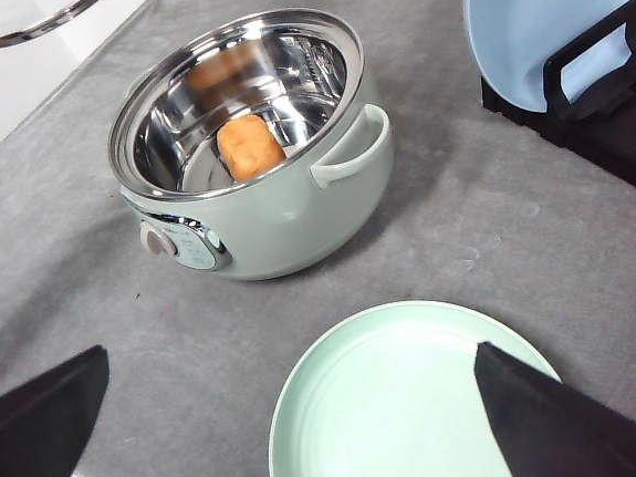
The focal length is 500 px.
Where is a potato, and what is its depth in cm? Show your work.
Pixel: (250, 144)
Endpoints: (224, 160), (270, 132)
Span in pixels = sqrt((270 - 224)**2 + (160 - 132)**2) = 54 px
True span ~ 4.9 cm
Distance = focal length * true span / span in pixels = 500 * 4.9 / 54 = 45.4 cm
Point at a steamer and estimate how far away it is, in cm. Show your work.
Pixel: (261, 213)
Endpoints: (124, 199), (376, 104)
Span in pixels = sqrt((376 - 124)**2 + (199 - 104)**2) = 269 px
True span ~ 22.0 cm
Distance = focal length * true span / span in pixels = 500 * 22.0 / 269 = 40.9 cm
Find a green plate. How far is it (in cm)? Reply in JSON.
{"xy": [404, 408], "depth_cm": 35.8}
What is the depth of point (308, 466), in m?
0.356
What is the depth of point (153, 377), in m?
0.453
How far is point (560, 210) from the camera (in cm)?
41.2
